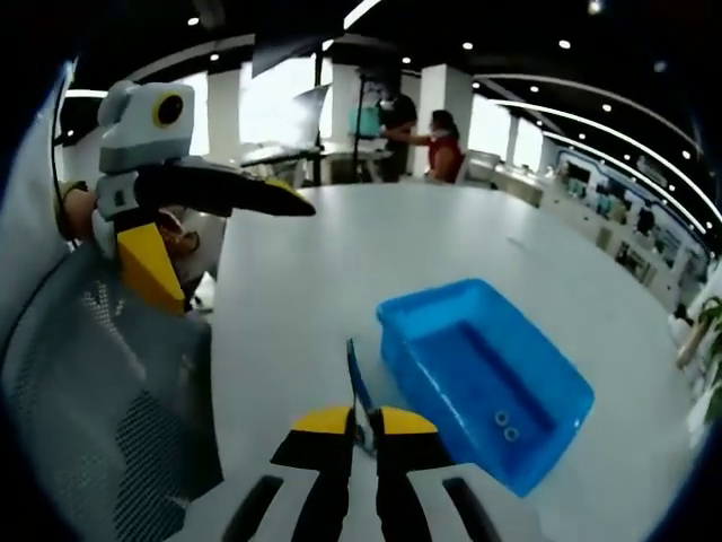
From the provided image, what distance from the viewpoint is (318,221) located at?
456 millimetres

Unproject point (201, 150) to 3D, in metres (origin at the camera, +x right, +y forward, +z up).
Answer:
(-2.668, 2.782, 2.272)

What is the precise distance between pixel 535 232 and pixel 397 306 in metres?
0.63

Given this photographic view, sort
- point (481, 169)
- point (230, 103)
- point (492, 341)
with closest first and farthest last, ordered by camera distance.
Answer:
point (492, 341) < point (481, 169) < point (230, 103)

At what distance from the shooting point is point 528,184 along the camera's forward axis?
87.77 inches

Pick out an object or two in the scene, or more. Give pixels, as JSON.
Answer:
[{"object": "tweezers", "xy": [358, 378]}]

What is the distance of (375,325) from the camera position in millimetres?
243

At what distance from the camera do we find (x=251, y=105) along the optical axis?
104.83 inches

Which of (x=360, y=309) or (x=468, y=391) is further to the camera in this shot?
(x=360, y=309)

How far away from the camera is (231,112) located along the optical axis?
2.61m

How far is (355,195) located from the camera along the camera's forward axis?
615mm

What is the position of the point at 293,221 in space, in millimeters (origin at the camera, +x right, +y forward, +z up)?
(-139, 452, 133)

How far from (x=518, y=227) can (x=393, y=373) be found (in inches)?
23.70

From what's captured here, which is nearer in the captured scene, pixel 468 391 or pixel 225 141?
pixel 468 391

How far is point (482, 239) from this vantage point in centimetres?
44.8

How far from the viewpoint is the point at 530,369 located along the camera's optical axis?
0.17m

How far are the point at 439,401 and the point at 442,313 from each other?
0.11 meters

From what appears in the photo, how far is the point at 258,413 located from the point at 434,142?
1.90 meters
